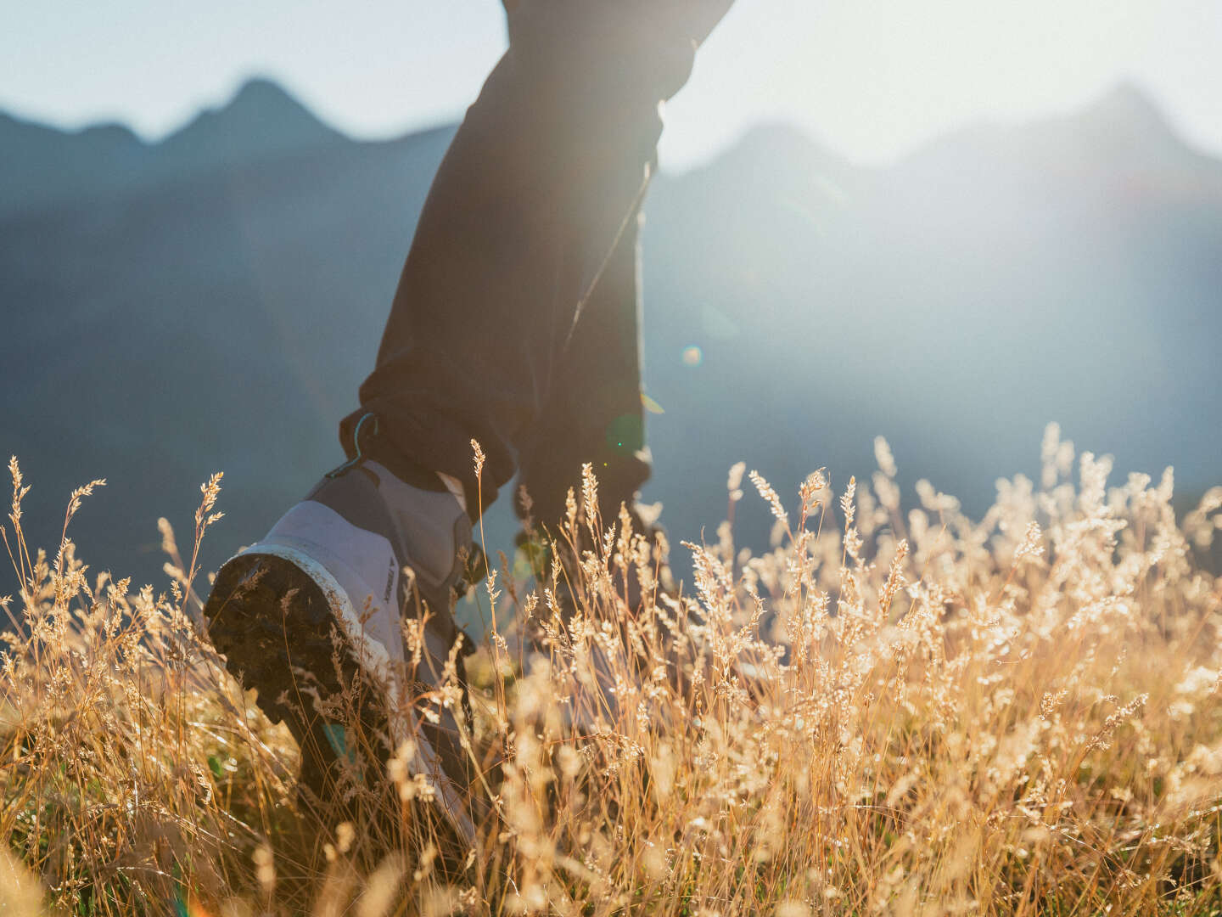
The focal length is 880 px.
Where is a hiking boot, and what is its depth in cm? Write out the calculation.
Pixel: (358, 627)
Endpoints: (358, 425), (461, 841)
Apparent span = √((461 - 358)² + (841 - 425)²) = 429 px
True span ≈ 27.0 cm
Depth = focal length · true span / apparent span = 880 · 27.0 / 429 = 55.4 cm
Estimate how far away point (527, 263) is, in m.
0.665
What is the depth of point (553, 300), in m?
0.682
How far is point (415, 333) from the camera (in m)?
0.659
